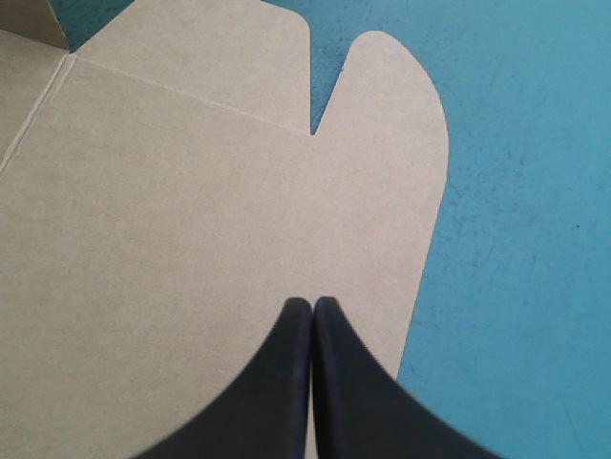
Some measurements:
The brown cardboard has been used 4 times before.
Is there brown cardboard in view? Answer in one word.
Yes

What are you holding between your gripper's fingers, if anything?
Nothing can be seen held between the dark fingers.

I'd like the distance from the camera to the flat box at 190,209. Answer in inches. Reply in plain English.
From where the picture was taken, the flat box at 190,209 is about 12.4 in away.

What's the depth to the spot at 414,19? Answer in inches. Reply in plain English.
The range from the camera to the spot at 414,19 is 15.0 in.

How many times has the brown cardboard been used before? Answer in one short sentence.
The brown cardboard has been used 4 times before.

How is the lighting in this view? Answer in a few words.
Soft and fairly even

